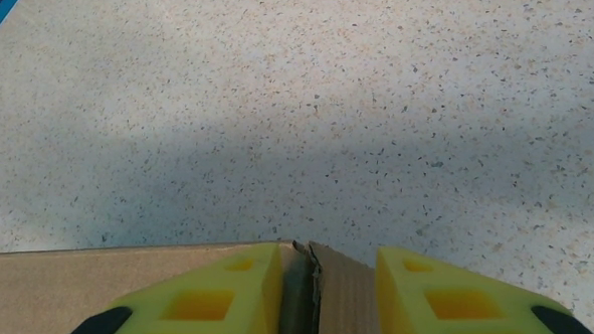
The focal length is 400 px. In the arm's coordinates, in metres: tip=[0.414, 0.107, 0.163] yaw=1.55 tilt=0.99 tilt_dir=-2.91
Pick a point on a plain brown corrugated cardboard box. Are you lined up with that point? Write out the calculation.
Plain brown corrugated cardboard box: at (50, 289)
Spot straight below the gripper: (339, 269)
Gap right in the image ~ -0.105 m
Gap up in the image ~ -0.002 m
Image right, in the arm's axes = (cos(yaw), sin(yaw)) = (cos(1.55), sin(1.55)) = (0.021, 1.000)
Image up, in the arm's axes = (-sin(yaw), cos(yaw)) = (-1.000, 0.021)
Move = gap right * image right + gap up * image up = -0.105 * (0.021, 1.000) + (-0.002) * (-1.000, 0.021) = (0.000, -0.105) m
New position = tip + move = (0.414, 0.107) + (0.000, -0.105) = (0.414, 0.002) m
Length of the move = sqrt(0.000**2 + (-0.105)**2) = 0.105 m
Lined up (within 0.02 m)? 0.105 >= 0.02, so no
